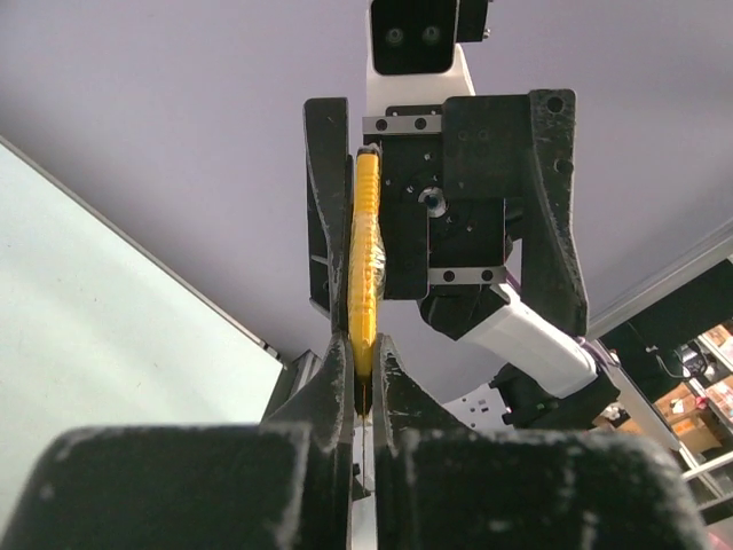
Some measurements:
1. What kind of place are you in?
It looks like an indoor workspace or lab with robot arms and a plain, pale grey surface behind them.
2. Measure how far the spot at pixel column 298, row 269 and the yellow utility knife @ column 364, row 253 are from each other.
About 65.3 cm
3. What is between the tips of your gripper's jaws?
The lower end of a thin yellow object
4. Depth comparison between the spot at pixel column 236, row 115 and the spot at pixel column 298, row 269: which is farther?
The spot at pixel column 298, row 269
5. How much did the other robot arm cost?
I can't tell from the photo.
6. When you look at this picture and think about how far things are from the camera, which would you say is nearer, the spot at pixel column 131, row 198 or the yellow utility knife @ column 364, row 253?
The yellow utility knife @ column 364, row 253
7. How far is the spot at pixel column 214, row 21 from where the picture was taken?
About 62.9 cm
